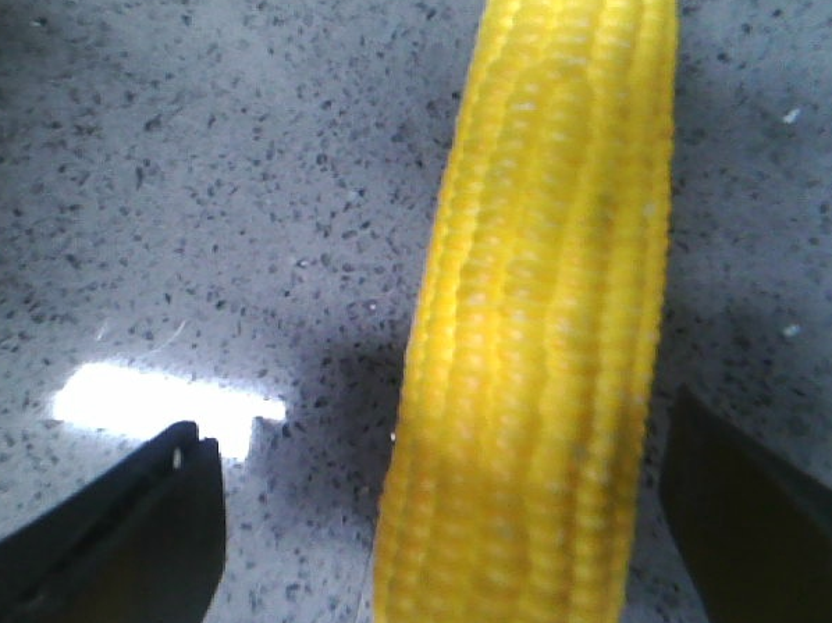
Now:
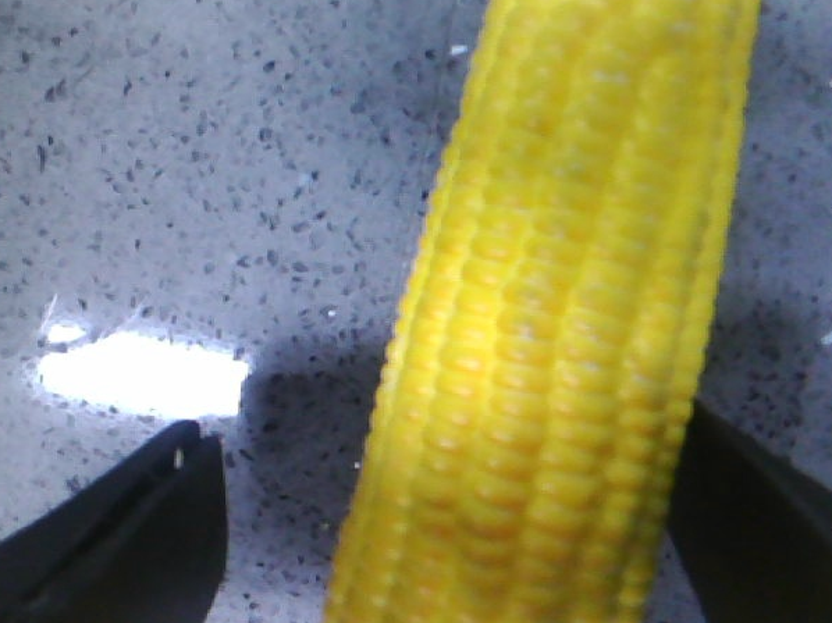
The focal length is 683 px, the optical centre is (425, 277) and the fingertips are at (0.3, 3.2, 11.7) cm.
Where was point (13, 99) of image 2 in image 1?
[118, 129]
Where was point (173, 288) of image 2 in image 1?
[243, 285]
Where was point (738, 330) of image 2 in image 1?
[713, 322]
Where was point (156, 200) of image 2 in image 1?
[231, 212]
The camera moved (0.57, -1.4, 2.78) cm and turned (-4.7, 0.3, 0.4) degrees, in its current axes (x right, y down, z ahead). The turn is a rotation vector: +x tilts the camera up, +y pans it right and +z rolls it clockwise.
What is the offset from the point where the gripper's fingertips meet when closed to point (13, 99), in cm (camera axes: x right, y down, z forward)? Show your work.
Match in image 1: (118, 129)
Lens distortion: small
Without the rotation = (118, 129) rotated by (4.7, -0.3, -0.4) degrees = (106, 71)
Shift in x = 106 - 13 = 93 px
Pixels from centre = 106 - 425 = -319 px
Depth = (focal length * move right - pixels from centre * move ahead) / shift = (683 * 0.57 - (-319) * 2.78) / 93 = (389.31 - (-886.82)) / 93 = 1276.13 / 93 = 13.7 cm
Right of the camera = (x - centre x) * depth / focal length = (13 - 425) * 13.7 / 683 = -8.3 cm
Down from the camera = (y - centre y) * depth / focal length = (99 - 277) * 13.7 / 683 = -3.6 cm
From the fingertips = (right, down, depth) - fingertips = (-8.3, -3.6, 13.7) - (0.3, 3.2, 11.7) = (-8.6, -6.8, 2.0) cm
Would closing now pinch that exact spot? no
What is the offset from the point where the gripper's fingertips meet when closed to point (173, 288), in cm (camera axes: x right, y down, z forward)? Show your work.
Match in image 1: (243, 285)
Lens distortion: small
Without the rotation = (243, 285) rotated by (4.7, -0.3, -0.4) degrees = (239, 230)
Shift in x = 239 - 173 = 66 px
Pixels from centre = 239 - 425 = -186 px
Depth = (focal length * move right - pixels from centre * move ahead) / shift = (683 * 0.57 - (-186) * 2.78) / 66 = (389.31 - (-517.08)) / 66 = 906.39 / 66 = 13.7 cm
Right of the camera = (x - centre x) * depth / focal length = (173 - 425) * 13.7 / 683 = -5.1 cm
Down from the camera = (y - centre y) * depth / focal length = (288 - 277) * 13.7 / 683 = 0.2 cm
From the fingertips = (right, down, depth) - fingertips = (-5.1, 0.2, 13.7) - (0.3, 3.2, 11.7) = (-5.4, -3.0, 2.0) cm
Would closing now pinch that exact spot? no
